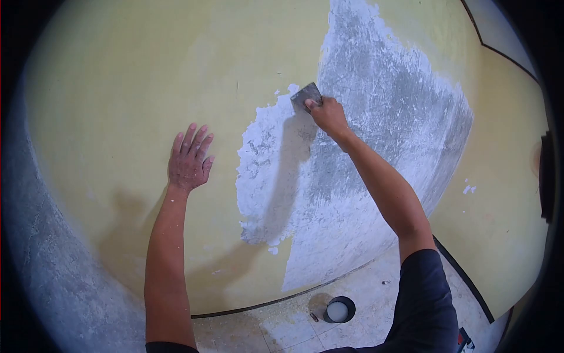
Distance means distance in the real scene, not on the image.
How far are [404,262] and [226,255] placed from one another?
2.043 feet

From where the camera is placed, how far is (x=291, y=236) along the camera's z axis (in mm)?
716

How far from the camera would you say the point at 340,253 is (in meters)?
1.029

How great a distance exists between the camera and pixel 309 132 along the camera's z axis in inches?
18.47

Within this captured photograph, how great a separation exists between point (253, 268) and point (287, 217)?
1.193 ft

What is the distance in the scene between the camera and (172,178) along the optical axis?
0.375 m

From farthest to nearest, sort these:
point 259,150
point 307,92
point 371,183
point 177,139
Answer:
point 259,150 > point 307,92 > point 177,139 > point 371,183

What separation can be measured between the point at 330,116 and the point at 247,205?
13.90 inches

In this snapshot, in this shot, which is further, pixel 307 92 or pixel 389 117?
pixel 389 117

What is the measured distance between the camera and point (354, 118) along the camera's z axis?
493 millimetres

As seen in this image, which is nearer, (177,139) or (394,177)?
(394,177)

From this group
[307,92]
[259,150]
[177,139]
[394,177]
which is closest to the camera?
[394,177]

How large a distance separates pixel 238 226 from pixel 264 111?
1.233ft

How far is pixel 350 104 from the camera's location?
462 millimetres

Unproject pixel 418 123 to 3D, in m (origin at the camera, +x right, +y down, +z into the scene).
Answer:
(0.646, -0.246, 0.621)

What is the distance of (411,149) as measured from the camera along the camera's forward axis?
2.304 ft

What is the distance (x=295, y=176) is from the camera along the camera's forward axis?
541 millimetres

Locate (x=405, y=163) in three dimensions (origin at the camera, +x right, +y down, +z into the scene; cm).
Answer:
(63.6, -6.7, 74.1)

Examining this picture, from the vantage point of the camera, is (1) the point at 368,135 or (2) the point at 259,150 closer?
(2) the point at 259,150

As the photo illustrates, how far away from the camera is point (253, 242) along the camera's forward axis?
2.134ft

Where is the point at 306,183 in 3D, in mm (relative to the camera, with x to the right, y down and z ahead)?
(89, 22, 573)

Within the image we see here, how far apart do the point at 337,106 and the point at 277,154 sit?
201mm

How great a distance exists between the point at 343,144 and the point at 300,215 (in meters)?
0.380
